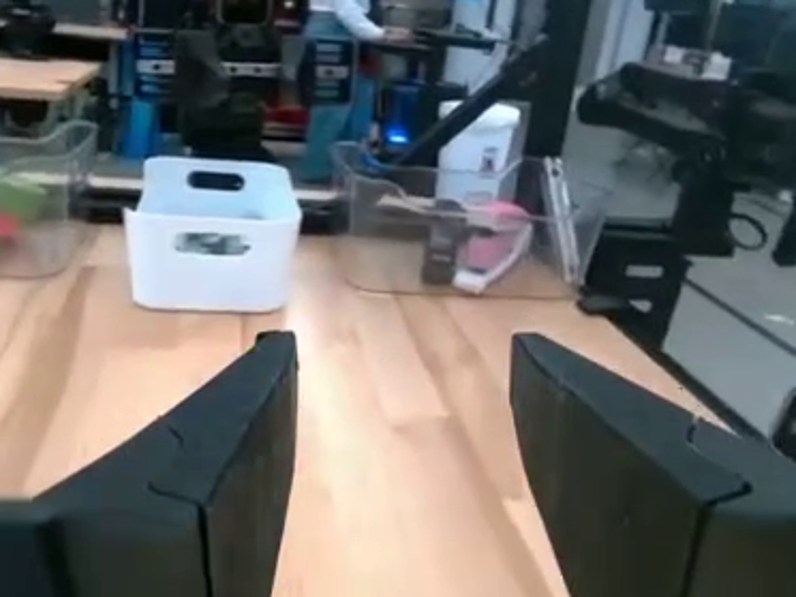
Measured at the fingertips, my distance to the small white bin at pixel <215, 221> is 434 millimeters.
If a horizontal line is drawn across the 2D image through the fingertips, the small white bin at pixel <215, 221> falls above it.
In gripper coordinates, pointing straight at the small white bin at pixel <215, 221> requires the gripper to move down.
